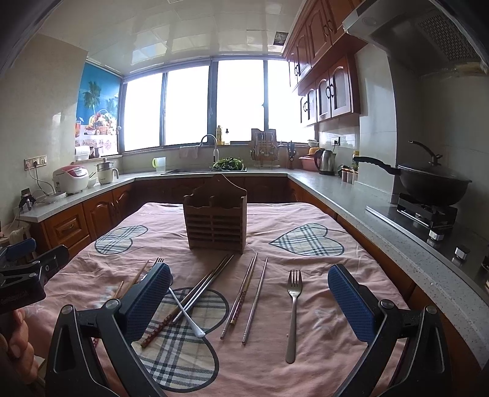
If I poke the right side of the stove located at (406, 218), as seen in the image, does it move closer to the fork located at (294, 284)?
Yes.
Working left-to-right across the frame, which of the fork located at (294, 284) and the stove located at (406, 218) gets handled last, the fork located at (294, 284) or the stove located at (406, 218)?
The stove.
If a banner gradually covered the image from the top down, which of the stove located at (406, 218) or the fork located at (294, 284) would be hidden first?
The stove.
